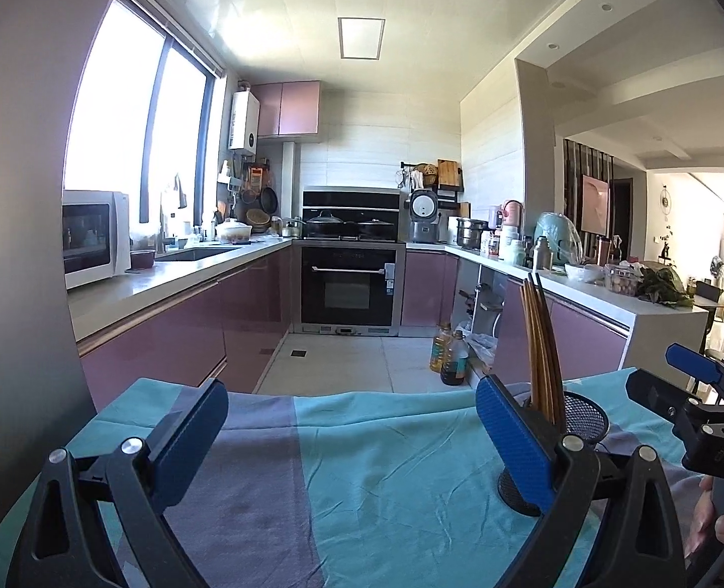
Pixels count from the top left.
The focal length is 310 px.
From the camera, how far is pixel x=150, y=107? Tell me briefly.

About 1.23 m from the camera.

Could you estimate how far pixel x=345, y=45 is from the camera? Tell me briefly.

1.74 m or so.

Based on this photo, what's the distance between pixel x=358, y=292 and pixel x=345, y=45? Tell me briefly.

Just about 1.99 m.

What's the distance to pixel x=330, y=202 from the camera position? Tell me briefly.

2.78 m or so.

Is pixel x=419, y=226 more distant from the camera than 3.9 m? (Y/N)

N.

